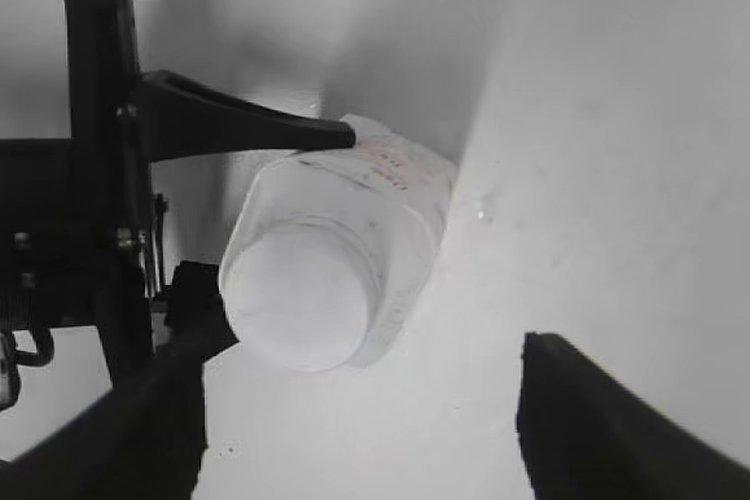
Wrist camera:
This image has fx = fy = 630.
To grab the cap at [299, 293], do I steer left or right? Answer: I'd say left.
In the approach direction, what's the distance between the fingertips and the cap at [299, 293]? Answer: Estimated 0.043 meters.
